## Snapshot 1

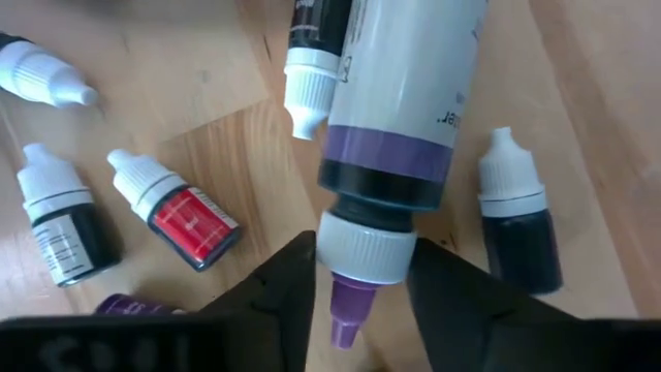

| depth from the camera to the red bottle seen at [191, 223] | 0.105m |
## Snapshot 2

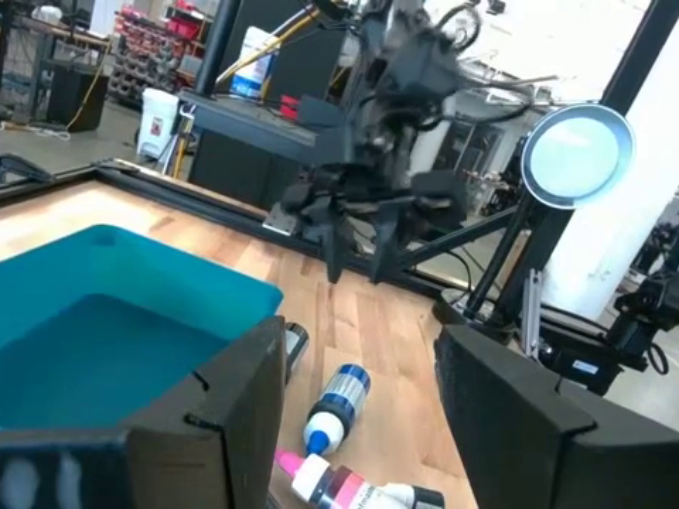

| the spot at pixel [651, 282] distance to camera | 0.804m |
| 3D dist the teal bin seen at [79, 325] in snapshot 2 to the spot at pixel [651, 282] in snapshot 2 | 0.871m |
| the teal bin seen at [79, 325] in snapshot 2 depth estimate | 0.385m |
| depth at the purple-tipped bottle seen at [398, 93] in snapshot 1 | 0.079m |
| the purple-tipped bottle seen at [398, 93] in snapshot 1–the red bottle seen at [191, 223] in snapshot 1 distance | 0.074m |
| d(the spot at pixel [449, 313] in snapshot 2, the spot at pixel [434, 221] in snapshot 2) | 0.358m |
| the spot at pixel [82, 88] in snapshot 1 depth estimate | 0.114m |
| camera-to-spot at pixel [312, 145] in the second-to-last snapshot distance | 0.120m |
